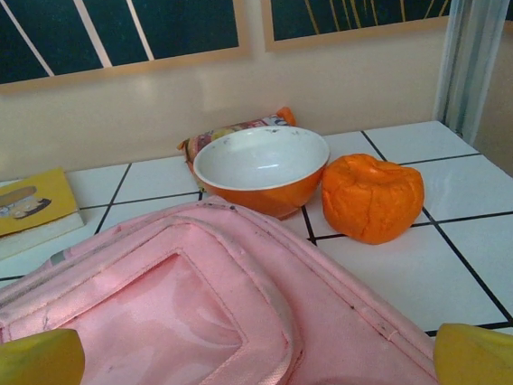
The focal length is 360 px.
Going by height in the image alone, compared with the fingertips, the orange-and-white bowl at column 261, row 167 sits higher.
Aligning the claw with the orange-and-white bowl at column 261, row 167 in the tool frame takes 1.1 centimetres right and 4.3 centimetres down.
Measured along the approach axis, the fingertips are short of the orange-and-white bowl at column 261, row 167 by 26.7 centimetres.
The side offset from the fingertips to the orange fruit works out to 8.6 centimetres right.
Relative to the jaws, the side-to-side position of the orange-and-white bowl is 1.1 centimetres right.
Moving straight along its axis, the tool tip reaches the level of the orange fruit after 16.4 centimetres.
